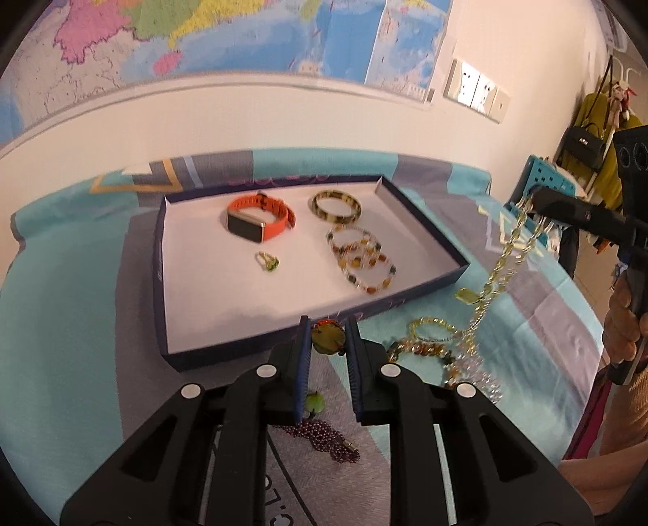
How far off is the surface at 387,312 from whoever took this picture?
The surface at 387,312 sits about 21.7 cm away.
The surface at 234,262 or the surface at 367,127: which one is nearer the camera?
The surface at 234,262 is closer to the camera.
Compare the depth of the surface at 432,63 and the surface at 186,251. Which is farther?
The surface at 432,63 is farther.
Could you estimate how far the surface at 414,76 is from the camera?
31.3 cm, roughly.
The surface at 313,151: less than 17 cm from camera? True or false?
False.
